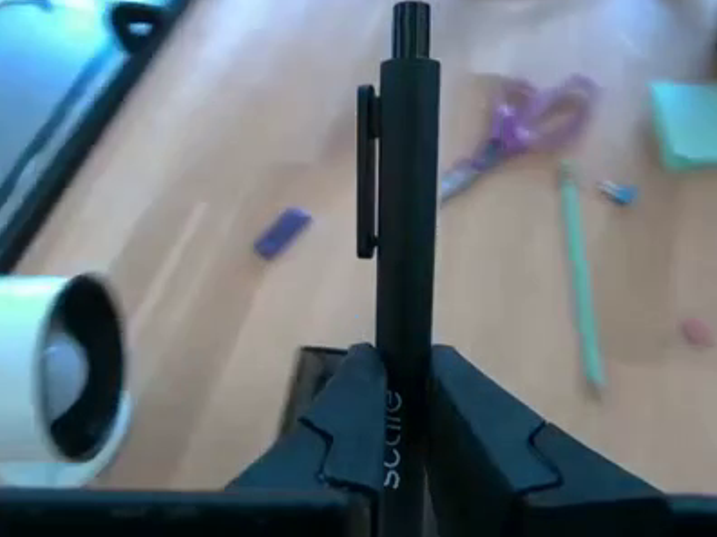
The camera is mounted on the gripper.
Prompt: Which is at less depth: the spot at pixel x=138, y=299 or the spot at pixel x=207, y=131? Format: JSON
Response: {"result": "spot at pixel x=138, y=299"}

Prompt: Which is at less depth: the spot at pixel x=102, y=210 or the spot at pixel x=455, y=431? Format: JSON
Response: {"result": "spot at pixel x=455, y=431"}

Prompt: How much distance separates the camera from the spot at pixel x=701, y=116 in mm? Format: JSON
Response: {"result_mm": 451}

